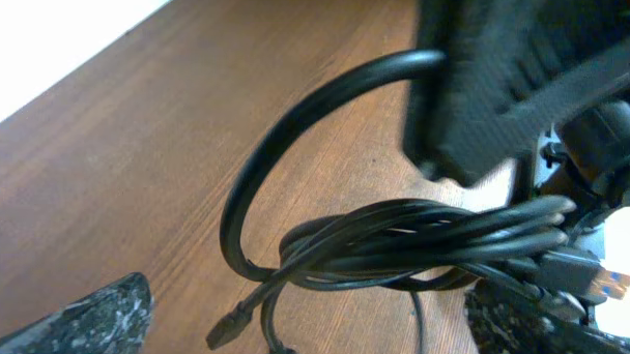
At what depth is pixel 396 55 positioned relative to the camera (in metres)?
0.069

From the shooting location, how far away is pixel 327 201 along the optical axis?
40.9 cm

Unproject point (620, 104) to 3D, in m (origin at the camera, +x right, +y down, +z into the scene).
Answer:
(0.242, -0.058, 0.262)

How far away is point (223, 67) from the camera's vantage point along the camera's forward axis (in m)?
0.580

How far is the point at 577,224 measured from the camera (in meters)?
0.331

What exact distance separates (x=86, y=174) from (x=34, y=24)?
0.910 ft

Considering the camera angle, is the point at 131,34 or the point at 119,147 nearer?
the point at 119,147

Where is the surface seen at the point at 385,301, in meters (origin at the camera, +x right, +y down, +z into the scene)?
(0.071, 0.125, 0.336)

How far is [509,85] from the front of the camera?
0.066m

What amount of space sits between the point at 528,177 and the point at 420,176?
0.418ft

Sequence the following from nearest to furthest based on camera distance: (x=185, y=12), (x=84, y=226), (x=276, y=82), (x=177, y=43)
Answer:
(x=84, y=226)
(x=276, y=82)
(x=177, y=43)
(x=185, y=12)

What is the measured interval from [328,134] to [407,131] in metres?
0.406

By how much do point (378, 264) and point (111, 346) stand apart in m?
0.077

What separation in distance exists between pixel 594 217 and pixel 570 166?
2.25 inches

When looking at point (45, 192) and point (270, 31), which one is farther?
point (270, 31)

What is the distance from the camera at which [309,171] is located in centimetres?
43.7

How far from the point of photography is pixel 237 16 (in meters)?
0.683

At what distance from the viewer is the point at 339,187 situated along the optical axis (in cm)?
42.0

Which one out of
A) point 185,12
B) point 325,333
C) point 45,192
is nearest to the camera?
point 325,333

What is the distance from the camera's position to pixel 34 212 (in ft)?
1.367

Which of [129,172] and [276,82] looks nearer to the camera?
[129,172]

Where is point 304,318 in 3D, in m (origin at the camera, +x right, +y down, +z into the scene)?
(-0.010, 0.139, 0.330)

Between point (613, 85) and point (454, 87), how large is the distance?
0.146 feet
